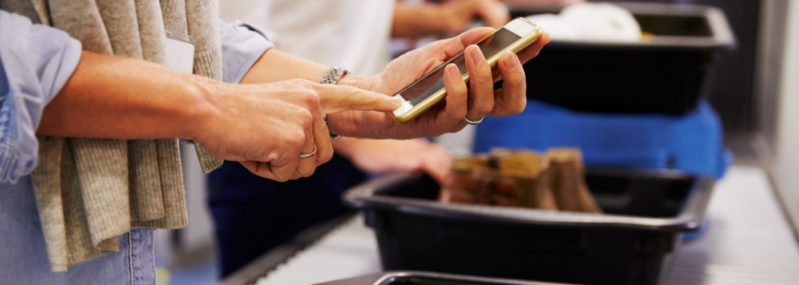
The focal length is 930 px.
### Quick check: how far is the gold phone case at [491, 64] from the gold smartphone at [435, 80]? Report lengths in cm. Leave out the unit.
5.0

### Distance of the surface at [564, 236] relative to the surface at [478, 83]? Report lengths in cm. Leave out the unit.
22.7

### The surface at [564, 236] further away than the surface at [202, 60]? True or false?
True

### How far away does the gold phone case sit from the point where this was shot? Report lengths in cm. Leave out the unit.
70.4

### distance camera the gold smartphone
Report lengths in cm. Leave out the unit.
73.0

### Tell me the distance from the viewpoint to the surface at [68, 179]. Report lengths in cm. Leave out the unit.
63.6

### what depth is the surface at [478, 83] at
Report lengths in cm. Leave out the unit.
70.8

